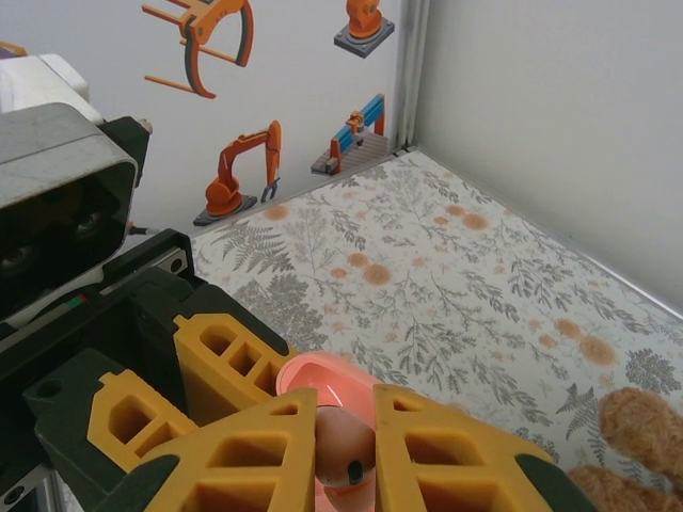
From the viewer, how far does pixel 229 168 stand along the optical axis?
729mm

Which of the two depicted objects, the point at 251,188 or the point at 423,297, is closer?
the point at 423,297

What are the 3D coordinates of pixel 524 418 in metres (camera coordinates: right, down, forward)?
(0.199, 0.179, 0.456)

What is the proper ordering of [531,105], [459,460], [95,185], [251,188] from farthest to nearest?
1. [251,188]
2. [531,105]
3. [95,185]
4. [459,460]

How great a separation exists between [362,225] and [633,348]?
1.330ft

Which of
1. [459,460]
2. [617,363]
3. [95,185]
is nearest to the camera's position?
[459,460]

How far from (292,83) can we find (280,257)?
29.8 cm

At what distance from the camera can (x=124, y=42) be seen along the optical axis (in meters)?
0.532

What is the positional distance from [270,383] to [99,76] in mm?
564

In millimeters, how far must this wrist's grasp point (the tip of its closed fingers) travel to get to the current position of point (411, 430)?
25

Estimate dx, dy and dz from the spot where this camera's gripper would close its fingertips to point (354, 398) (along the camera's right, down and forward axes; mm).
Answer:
(3, 7, 27)

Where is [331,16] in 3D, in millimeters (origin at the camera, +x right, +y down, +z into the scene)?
(-18, -382, 669)

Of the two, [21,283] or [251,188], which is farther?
[251,188]

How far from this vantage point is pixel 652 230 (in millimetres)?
593

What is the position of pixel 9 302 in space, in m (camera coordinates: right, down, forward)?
(-0.081, 0.011, 0.101)

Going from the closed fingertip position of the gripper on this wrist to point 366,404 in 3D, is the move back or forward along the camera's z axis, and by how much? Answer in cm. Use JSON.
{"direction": "forward", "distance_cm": 2.4}

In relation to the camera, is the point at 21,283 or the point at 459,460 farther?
the point at 21,283

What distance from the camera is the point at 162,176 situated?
2.192ft

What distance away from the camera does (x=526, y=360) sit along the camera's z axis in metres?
0.508

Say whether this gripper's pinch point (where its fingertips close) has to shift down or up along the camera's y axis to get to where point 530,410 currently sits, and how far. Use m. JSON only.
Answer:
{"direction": "down", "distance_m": 0.138}

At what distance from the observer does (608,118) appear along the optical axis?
22.99 inches

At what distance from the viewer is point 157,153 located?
25.22 inches

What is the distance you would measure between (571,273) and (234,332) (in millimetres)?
594

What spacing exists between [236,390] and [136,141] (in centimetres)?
8.0

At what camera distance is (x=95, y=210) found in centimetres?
10.2

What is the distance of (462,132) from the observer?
0.822m

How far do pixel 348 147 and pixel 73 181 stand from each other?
2.625 feet
